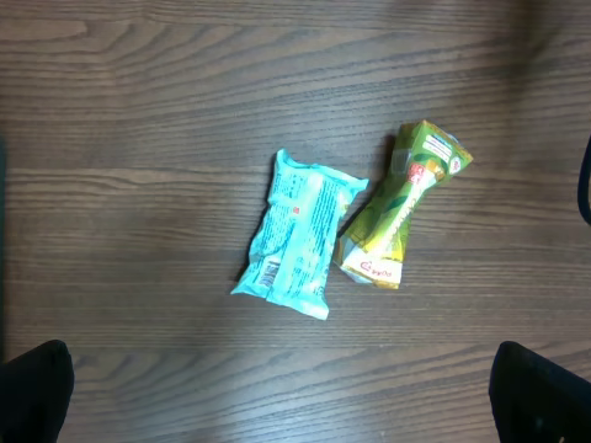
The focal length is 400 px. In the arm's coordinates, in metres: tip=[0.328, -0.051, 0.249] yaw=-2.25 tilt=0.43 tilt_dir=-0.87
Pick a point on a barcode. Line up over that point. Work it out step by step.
Barcode: pixel (271, 266)
Spot straight below the gripper: (248, 253)
Error right in the picture ≈ 0.018 m
Error up in the picture ≈ -0.010 m
Picture right, in the arm's axes = (cos(yaw), sin(yaw)) = (cos(-2.25), sin(-2.25)) = (-0.628, -0.778)
Picture up, in the arm's axes = (-sin(yaw), cos(yaw)) = (0.778, -0.628)
Move = error right × picture right + error up × picture up = 0.018 × (-0.628, -0.778) + (-0.010) × (0.778, -0.628) = (-0.019, -0.008) m
Goal = tip + move = (0.328, -0.051) + (-0.019, -0.008) = (0.309, -0.059) m
Length of the move = √((-0.019)² + (-0.008)²) = 0.021 m
Lined up before the move (within 0.02 m)? 0.021 ≥ 0.02, so no
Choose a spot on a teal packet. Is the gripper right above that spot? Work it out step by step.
Teal packet: pixel (313, 192)
Spot straight below the gripper: (248, 253)
Error right in the picture ≈ 0.052 m
Error up in the picture ≈ 0.051 m
Picture right, in the arm's axes = (cos(yaw), sin(yaw)) = (cos(-2.25), sin(-2.25)) = (-0.628, -0.778)
Picture up, in the arm's axes = (-sin(yaw), cos(yaw)) = (0.778, -0.628)
Move = error right × picture right + error up × picture up = 0.052 × (-0.628, -0.778) + 0.051 × (0.778, -0.628) = (0.007, -0.072) m
Goal = tip + move = (0.328, -0.051) + (0.007, -0.072) = (0.335, -0.123) m
Length of the move = √(0.007² + (-0.072)²) = 0.072 m
Lined up (within 0.02 m)? 0.072 ≥ 0.02, so no
